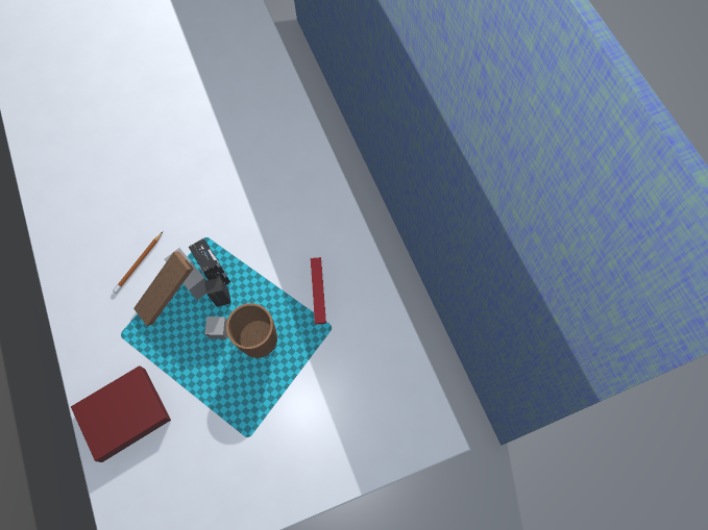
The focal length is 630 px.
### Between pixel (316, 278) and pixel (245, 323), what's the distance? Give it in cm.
15.4 centimeters

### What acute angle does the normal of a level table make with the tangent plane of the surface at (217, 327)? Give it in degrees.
89°

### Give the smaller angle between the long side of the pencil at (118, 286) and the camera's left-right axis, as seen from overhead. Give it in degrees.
57°

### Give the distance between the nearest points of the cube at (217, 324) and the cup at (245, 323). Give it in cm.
2.0 centimeters

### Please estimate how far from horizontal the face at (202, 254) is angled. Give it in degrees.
0°

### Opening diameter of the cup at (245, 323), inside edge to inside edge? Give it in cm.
7.1 centimeters

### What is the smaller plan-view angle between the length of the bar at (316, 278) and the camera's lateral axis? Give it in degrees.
85°

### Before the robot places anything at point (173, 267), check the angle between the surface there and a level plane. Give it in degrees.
34°

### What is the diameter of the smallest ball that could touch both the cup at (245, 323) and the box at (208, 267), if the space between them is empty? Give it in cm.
8.3 centimeters

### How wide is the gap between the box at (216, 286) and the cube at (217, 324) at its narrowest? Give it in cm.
2.8 centimeters

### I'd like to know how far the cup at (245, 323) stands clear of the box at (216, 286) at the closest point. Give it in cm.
4.7 centimeters

